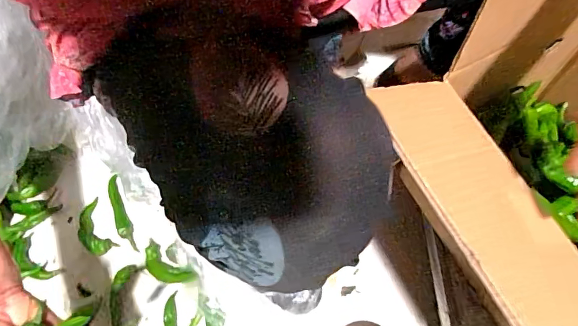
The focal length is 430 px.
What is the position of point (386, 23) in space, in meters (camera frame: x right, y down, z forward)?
(0.100, -0.143, 0.447)

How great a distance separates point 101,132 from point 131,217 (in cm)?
14.4

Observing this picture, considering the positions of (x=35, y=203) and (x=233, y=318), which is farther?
(x=35, y=203)

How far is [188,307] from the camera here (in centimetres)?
57.6

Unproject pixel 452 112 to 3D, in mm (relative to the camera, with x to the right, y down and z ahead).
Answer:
(125, -38, 331)

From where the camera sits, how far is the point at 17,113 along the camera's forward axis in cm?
61.5

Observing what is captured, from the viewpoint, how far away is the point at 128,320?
578mm

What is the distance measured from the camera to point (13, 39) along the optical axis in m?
0.57

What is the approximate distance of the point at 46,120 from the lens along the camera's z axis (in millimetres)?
628

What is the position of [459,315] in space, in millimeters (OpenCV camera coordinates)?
(185, 165, 462)

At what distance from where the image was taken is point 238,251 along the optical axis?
18.7 centimetres

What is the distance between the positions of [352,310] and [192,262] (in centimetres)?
22.3

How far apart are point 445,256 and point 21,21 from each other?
0.61 meters

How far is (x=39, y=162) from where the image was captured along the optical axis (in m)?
0.67

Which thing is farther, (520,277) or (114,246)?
(114,246)

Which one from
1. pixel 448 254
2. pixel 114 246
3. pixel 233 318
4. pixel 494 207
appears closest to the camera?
pixel 494 207

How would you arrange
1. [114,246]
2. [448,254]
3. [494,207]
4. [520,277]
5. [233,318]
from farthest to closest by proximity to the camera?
[114,246], [233,318], [448,254], [494,207], [520,277]

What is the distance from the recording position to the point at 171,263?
1.978 ft

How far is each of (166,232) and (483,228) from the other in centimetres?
46.9

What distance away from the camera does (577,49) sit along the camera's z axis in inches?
16.86

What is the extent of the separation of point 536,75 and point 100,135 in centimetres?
51.1

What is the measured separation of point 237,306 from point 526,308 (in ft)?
1.33

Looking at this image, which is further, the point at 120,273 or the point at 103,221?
the point at 103,221
